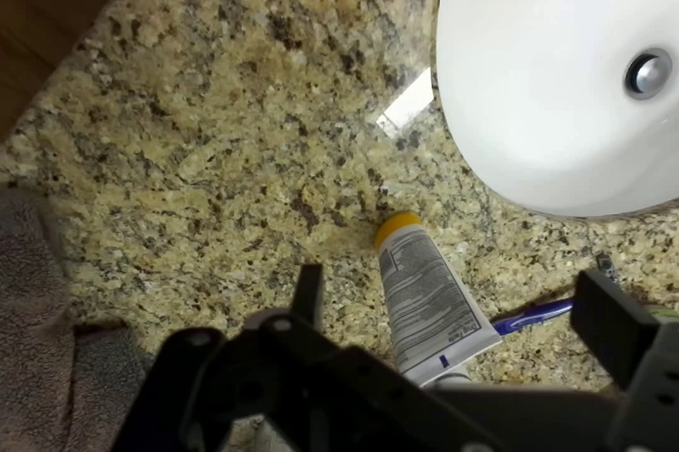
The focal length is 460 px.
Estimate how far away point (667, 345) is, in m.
0.107
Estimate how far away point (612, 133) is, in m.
0.389
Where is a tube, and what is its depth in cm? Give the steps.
Location: (427, 295)
Edge pixels: (390, 325), (458, 278)
Size in pixels = sqrt((458 - 390)^2 + (325 - 278)^2) = 83 px
True size: about 5.1 cm
Distance = focal length * true size / size in pixels = 460 * 5.1 / 83 = 28.3 cm
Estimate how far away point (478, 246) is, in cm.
40.2
